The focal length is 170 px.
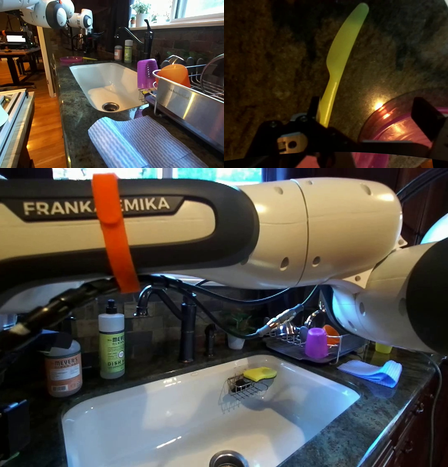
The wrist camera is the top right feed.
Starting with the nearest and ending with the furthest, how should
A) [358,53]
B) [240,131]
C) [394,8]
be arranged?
[394,8] < [358,53] < [240,131]

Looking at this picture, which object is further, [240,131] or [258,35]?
[240,131]

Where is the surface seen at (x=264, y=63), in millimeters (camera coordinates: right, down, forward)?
(-85, -25, 203)

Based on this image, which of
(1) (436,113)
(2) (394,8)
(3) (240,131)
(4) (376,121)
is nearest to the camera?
(1) (436,113)

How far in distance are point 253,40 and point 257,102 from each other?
0.084m

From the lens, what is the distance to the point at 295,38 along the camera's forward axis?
0.188 metres

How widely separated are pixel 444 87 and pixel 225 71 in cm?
26.2

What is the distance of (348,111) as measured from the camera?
22.0cm

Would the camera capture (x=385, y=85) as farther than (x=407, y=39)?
Yes

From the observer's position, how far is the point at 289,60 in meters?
0.199

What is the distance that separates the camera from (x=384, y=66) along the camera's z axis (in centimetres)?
19.1

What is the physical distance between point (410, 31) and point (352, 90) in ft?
0.291

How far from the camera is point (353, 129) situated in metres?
0.230

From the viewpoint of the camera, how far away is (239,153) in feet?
0.897

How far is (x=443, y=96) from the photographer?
0.653 feet

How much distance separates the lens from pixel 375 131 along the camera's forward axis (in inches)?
8.98

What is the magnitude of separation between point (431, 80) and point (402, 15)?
0.261 ft

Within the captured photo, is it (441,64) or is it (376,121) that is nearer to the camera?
(441,64)

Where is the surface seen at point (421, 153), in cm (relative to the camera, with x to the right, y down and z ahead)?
(4.4, 3.5, 8.8)

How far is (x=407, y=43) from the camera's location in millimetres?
179

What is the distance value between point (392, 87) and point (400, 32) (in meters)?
0.062

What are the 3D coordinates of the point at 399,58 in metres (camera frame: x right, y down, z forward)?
(0.069, -0.028, 0.186)

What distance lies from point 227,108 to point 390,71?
0.223 meters
